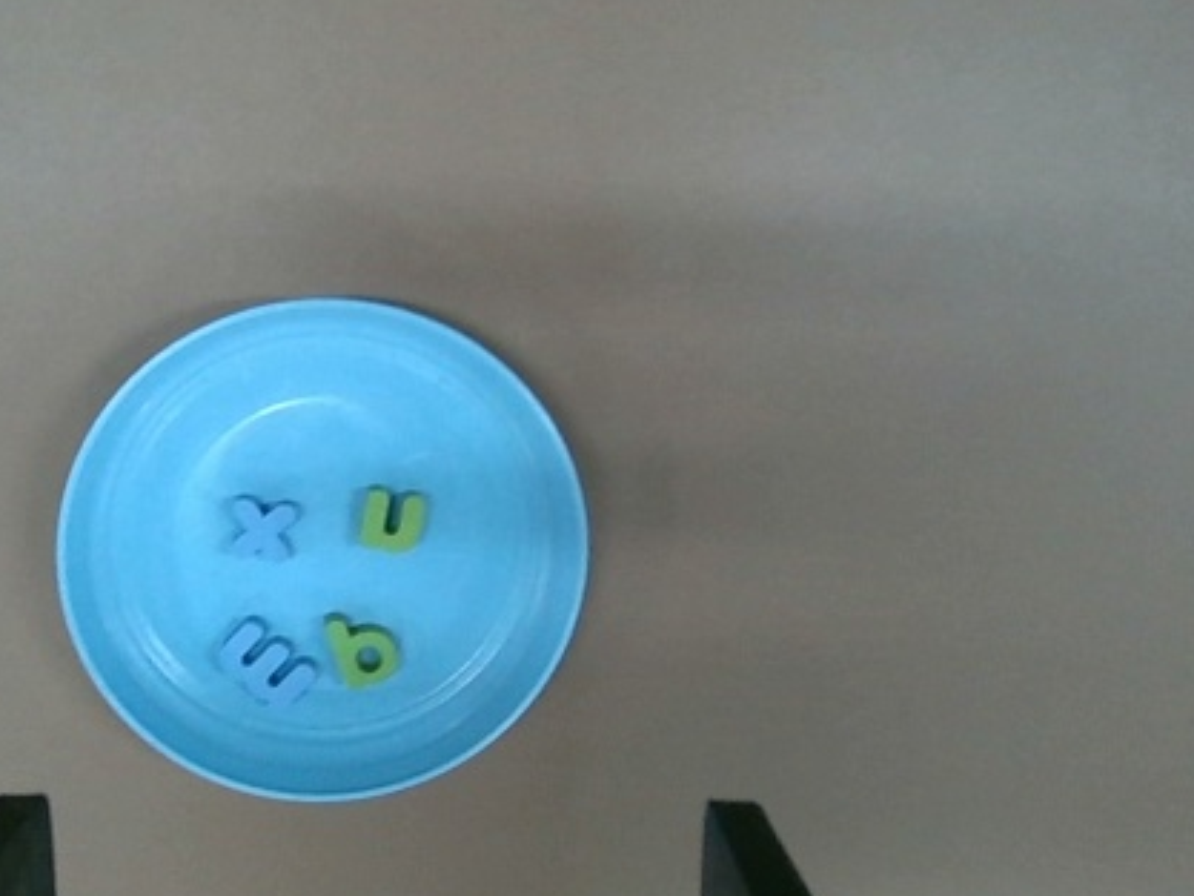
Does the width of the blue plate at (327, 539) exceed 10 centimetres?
Yes

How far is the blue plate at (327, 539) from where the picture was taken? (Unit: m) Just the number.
0.440

